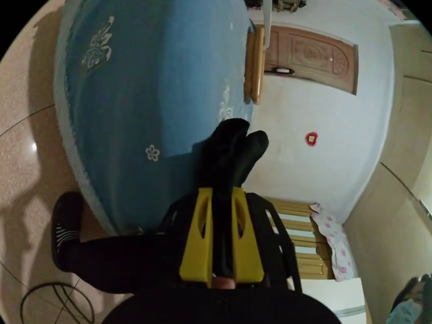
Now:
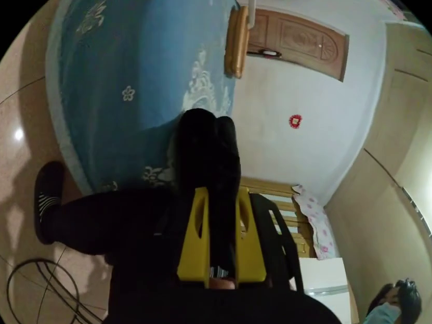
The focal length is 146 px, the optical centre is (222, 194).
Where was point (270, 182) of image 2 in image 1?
[288, 201]
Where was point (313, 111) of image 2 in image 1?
[329, 127]
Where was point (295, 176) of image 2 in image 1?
[313, 195]
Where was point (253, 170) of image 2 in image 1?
[271, 190]
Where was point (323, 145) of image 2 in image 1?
[340, 162]
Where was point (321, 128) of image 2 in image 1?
[337, 144]
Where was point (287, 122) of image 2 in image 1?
[303, 140]
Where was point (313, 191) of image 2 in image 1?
[331, 209]
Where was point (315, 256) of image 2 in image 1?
[333, 277]
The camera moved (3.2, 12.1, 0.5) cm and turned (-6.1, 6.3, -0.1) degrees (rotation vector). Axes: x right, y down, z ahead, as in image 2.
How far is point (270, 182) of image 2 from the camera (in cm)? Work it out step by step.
In image 1: (288, 201)
Lens distortion: small
Without the rotation = (288, 201) rotated by (6.1, -6.3, 0.1) degrees = (270, 186)
Shift in y = 186 - 182 = 4 px, too small to triangulate
Depth ≈ 387.1 cm
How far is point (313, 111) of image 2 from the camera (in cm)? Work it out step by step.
In image 1: (329, 127)
Lens distortion: too large to triangulate
Depth ≈ 240.4 cm
